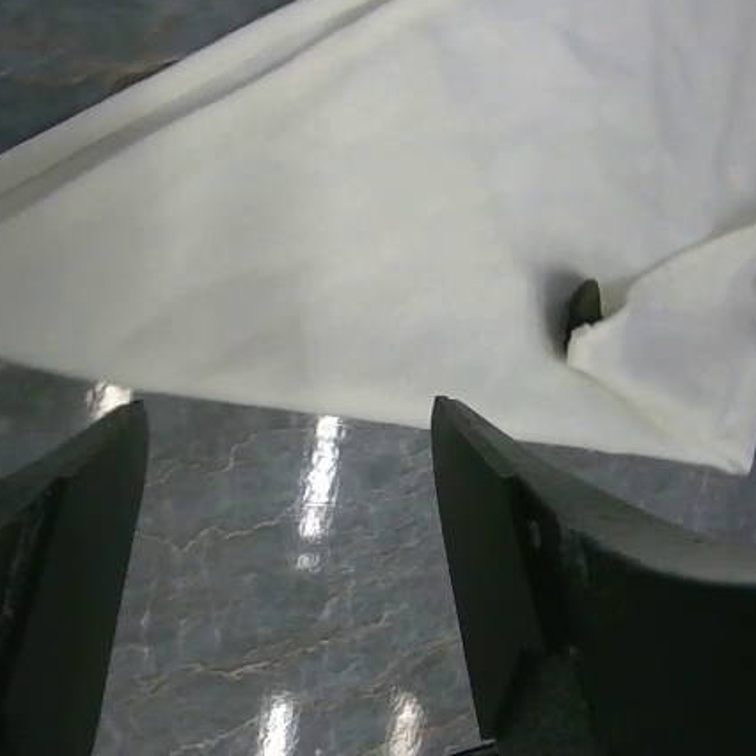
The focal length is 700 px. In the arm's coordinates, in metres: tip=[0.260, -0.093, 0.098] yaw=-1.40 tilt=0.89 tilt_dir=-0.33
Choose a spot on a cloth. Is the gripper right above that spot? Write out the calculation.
Cloth: pixel (343, 215)
Going straight down, the gripper lands at: (153, 362)
Gap right in the picture ≈ 0.072 m
Gap up in the picture ≈ 0.047 m
Picture right, in the arm's axes = (cos(yaw), sin(yaw)) = (cos(-1.40), sin(-1.40)) = (0.170, -0.985)
Picture up, in the arm's axes = (-sin(yaw), cos(yaw)) = (0.985, 0.170)
Move = gap right × picture right + gap up × picture up = 0.072 × (0.170, -0.985) + 0.047 × (0.985, 0.170) = (0.059, -0.063) m
New position = tip + move = (0.260, -0.093) + (0.059, -0.063) = (0.319, -0.156) m
Length of the move = √(0.059² + (-0.063)²) = 0.086 m
Lined up (within 0.02 m)? 0.086 ≥ 0.02, so no
